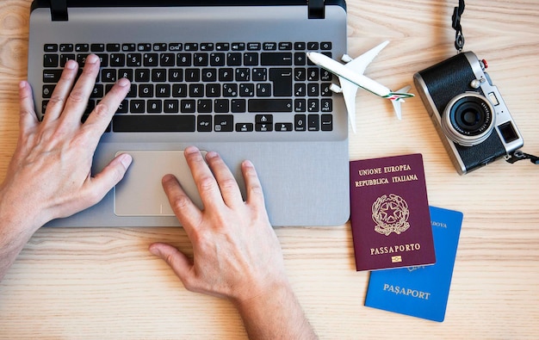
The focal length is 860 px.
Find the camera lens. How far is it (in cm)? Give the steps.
Location: (467, 119)
Edge pixels: (454, 141), (483, 96)
Span in pixels = √((483 − 454)² + (141 − 96)²) = 54 px
True span ≈ 6.1 cm
Depth = focal length × true span / span in pixels = 860 × 6.1 / 54 = 97.1 cm
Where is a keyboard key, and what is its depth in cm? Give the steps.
Location: (153, 123)
Edge pixels: (112, 123), (195, 123)
Span in pixels = 195 − 112 = 83 px
True span ≈ 9.7 cm
Depth = focal length × true span / span in pixels = 860 × 9.7 / 83 = 100.5 cm
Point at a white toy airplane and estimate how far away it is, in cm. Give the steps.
Location: (358, 80)
Edge pixels: (309, 52), (399, 103)
Span in pixels = √((399 − 309)² + (103 − 52)²) = 103 px
True span ≈ 12.0 cm
Depth = focal length × true span / span in pixels = 860 × 12.0 / 103 = 100.2 cm
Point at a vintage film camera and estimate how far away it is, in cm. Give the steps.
Location: (467, 112)
Edge pixels: (440, 63), (494, 159)
Span in pixels = √((494 − 440)² + (159 − 63)²) = 110 px
True span ≈ 12.7 cm
Depth = focal length × true span / span in pixels = 860 × 12.7 / 110 = 99.3 cm
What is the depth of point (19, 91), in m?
1.006
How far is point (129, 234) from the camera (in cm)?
100.8
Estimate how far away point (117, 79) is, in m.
1.008
